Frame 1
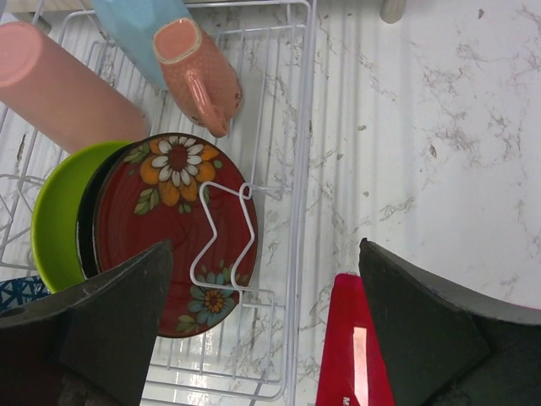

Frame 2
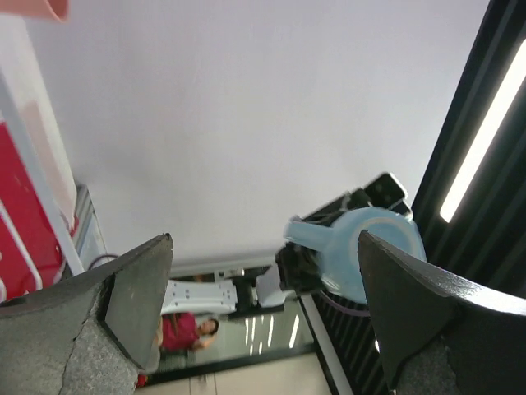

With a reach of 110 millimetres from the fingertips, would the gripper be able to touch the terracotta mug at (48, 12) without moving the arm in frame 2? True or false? False.
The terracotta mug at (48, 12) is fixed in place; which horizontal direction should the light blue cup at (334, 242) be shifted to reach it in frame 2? Left.
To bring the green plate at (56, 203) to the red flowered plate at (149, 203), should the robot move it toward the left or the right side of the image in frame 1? Right.
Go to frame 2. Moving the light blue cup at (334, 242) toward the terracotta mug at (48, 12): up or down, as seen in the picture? Up.
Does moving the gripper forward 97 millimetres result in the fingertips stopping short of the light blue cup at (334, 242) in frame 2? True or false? False.
